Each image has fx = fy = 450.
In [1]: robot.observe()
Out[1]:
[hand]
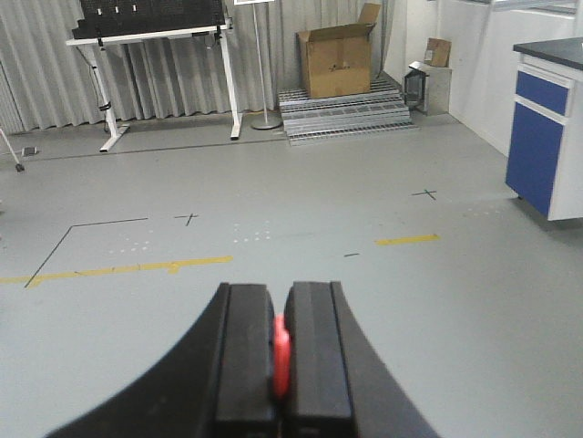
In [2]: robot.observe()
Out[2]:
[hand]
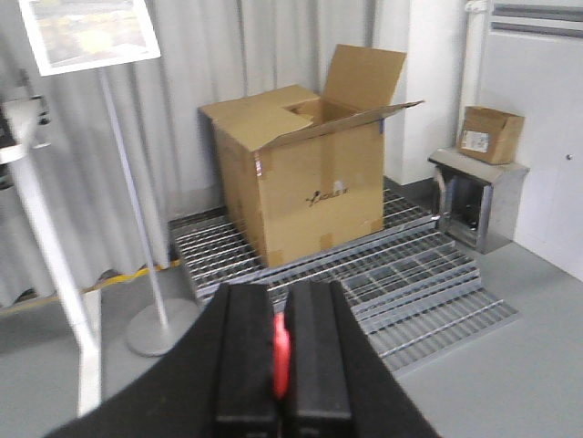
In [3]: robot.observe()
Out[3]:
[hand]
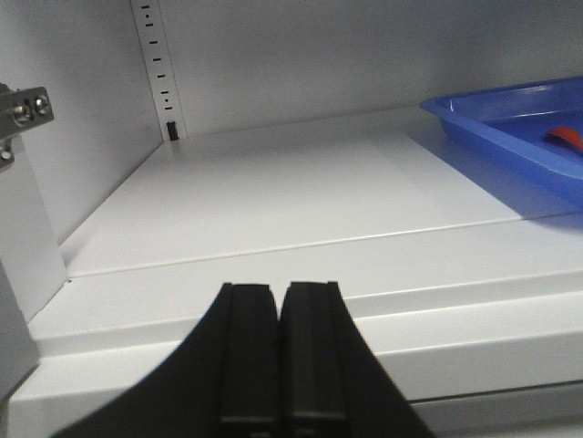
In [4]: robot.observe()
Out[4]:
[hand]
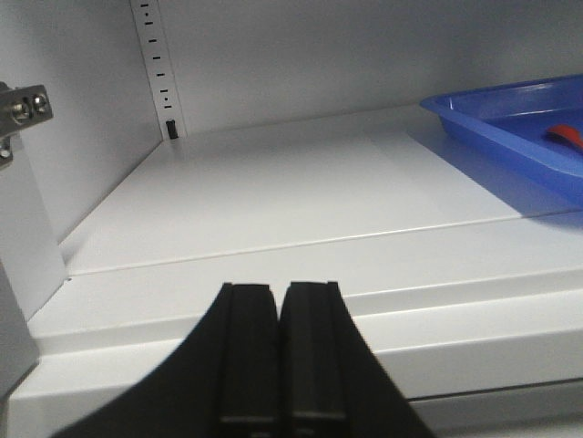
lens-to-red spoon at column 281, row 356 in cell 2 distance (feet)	0.3
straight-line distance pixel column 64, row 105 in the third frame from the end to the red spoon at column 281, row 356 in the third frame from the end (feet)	5.7
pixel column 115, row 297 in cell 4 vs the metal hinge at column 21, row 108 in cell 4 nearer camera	metal hinge at column 21, row 108 in cell 4
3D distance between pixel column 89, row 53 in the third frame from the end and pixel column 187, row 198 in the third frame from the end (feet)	3.2
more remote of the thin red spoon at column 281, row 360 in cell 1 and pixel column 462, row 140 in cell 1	pixel column 462, row 140 in cell 1
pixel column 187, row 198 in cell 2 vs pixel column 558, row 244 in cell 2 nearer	pixel column 558, row 244 in cell 2
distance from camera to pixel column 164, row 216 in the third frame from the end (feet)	6.4
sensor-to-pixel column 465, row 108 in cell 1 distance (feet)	10.8
